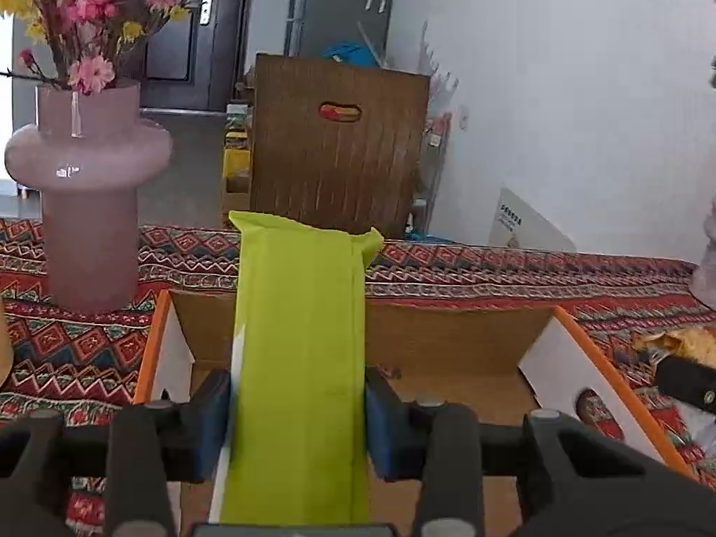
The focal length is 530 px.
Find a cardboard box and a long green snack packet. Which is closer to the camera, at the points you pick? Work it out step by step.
Cardboard box: at (451, 346), depth ≈ 41.6 cm
Long green snack packet: at (299, 346), depth ≈ 13.0 cm
Comparison: 13.0 < 41.6
Closer to the camera: long green snack packet
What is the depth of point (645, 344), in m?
0.487
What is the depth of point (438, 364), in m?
0.423
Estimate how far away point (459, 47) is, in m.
1.917
